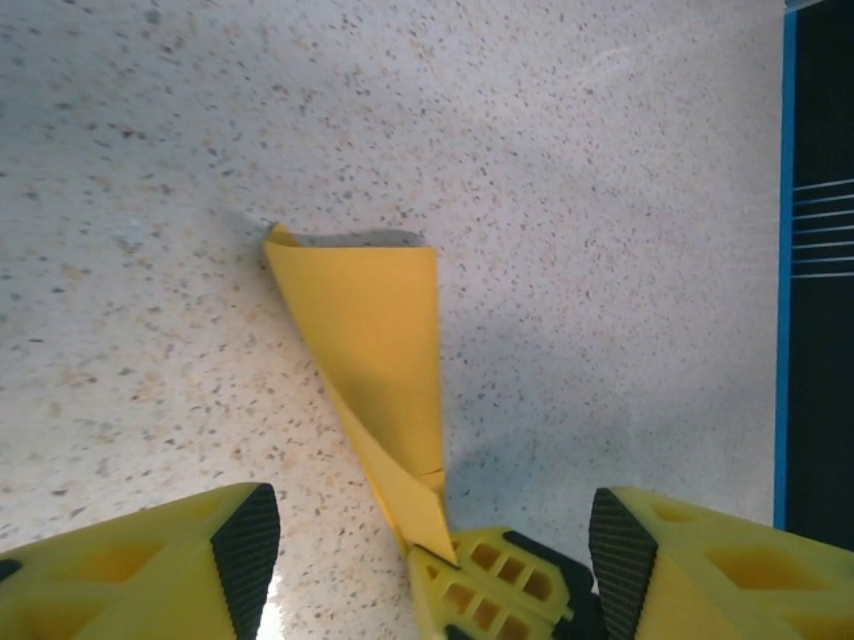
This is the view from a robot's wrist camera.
How far ahead along the tool axis is the paper plane at 375,347 from the TCP?
Answer:
11.7 cm.
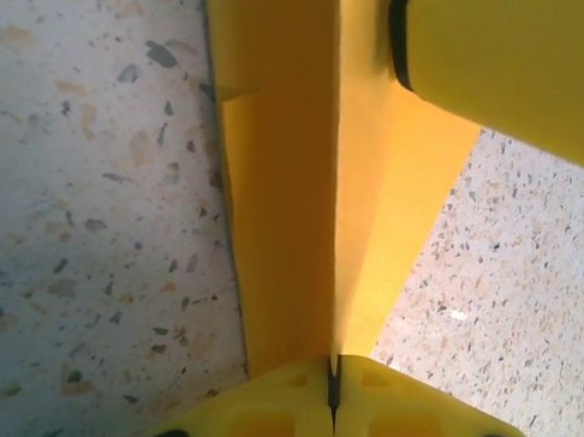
How far ahead along the tool axis is the plane at 287,162 from the TCP?
Answer:
0.7 cm.
